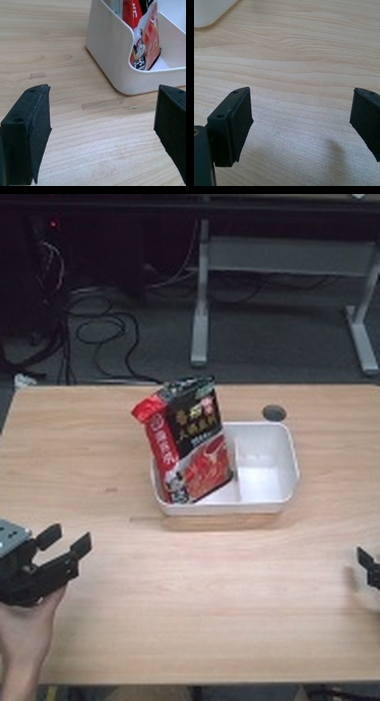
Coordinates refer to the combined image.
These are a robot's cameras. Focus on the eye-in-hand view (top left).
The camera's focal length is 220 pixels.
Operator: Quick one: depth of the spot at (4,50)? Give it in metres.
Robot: about 0.299 m
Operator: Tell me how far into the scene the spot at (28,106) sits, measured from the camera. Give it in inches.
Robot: about 3.2 in
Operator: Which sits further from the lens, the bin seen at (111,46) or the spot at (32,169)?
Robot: the bin seen at (111,46)
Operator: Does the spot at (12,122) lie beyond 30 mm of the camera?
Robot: yes
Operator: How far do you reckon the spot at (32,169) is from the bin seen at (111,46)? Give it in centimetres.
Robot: about 22.6 cm
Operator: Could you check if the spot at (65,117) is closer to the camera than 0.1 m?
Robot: no
